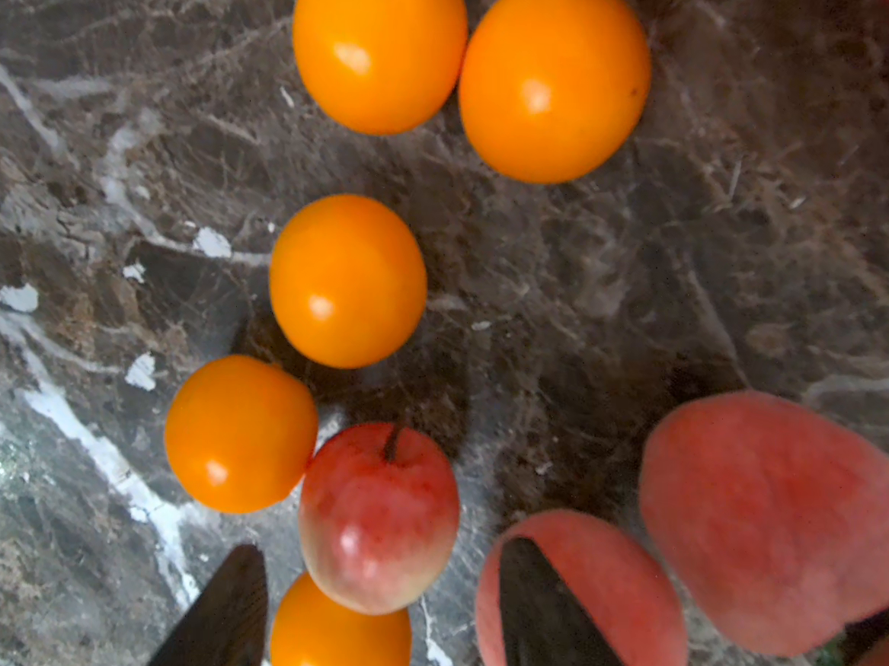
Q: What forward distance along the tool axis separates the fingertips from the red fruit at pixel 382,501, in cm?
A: 1.0 cm
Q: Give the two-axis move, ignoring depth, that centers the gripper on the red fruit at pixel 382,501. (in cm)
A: Left 0.1 cm; up 0.5 cm
